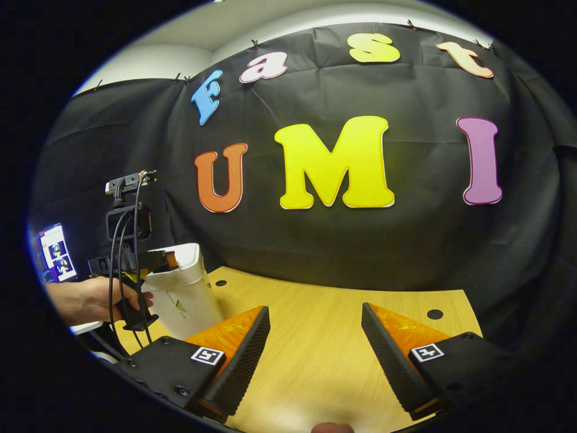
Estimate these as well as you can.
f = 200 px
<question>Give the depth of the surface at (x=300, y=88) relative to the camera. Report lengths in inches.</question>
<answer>About 21.7 in.</answer>
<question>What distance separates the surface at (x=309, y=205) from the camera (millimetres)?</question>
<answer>About 590 mm.</answer>
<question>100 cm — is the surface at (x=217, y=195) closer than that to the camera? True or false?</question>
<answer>True.</answer>
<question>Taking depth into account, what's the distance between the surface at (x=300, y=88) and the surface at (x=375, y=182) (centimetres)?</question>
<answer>About 47.9 cm.</answer>
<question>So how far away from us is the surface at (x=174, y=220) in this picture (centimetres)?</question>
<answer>About 92.3 cm.</answer>
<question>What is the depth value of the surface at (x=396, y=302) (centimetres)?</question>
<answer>About 50.8 cm.</answer>
